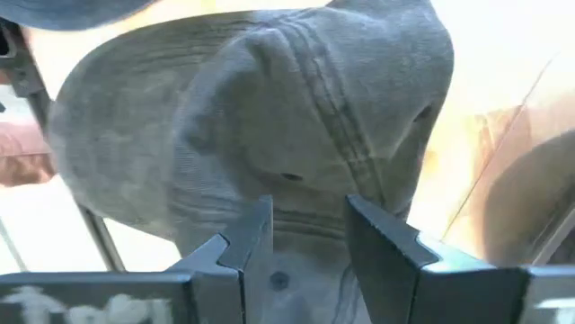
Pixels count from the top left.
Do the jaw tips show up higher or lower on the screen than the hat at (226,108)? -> In the picture, the jaw tips appear lower than the hat at (226,108).
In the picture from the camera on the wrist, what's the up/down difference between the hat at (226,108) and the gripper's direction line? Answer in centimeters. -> That's 2.7 cm up, gripper frame.
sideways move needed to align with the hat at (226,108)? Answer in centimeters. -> It comes to 4.3 cm left.
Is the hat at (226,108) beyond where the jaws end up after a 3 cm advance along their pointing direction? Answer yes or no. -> Yes.
